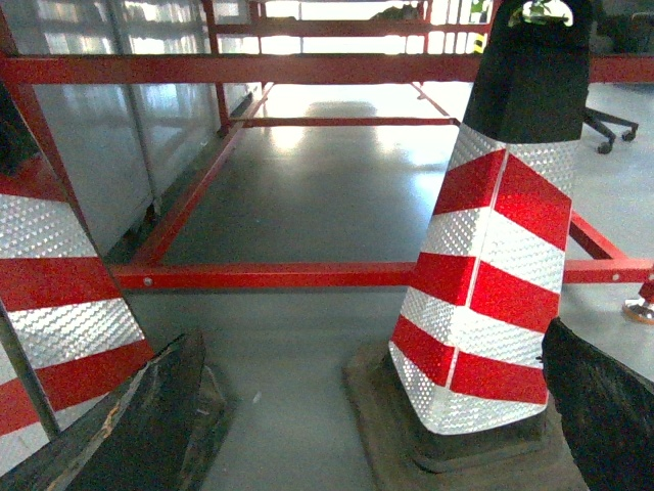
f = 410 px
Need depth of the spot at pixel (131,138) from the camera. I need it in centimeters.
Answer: 116.1 cm
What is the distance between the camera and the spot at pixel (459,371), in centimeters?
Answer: 56.1 cm
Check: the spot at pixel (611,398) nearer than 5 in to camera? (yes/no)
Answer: Yes
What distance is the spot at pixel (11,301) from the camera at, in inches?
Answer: 16.4 in
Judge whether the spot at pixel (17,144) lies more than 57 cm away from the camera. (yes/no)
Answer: No
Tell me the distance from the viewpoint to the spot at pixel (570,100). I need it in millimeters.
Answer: 443 mm
